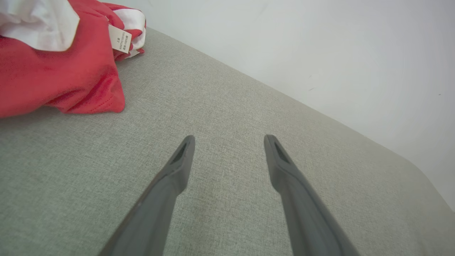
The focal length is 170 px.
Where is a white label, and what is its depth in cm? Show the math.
Position in the image: (121, 36)
Edge pixels: (115, 48), (121, 29)
Apparent size = sqrt((121 - 115)^2 + (48 - 29)^2) = 20 px
Actual size ≈ 2.7 cm
Depth = focal length * actual size / apparent size = 170 * 2.7 / 20 = 23.0 cm
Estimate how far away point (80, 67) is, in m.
0.165
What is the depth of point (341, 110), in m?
0.633
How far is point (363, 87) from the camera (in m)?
0.571
